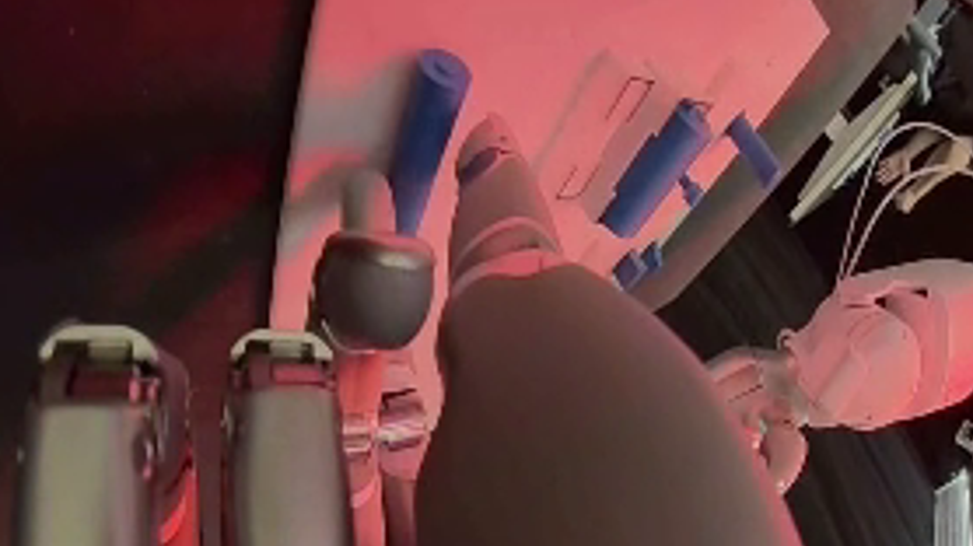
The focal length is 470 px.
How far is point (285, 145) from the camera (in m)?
0.119
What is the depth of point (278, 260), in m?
0.144
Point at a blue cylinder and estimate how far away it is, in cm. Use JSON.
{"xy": [684, 131], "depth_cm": 18.1}
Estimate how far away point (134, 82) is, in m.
0.082
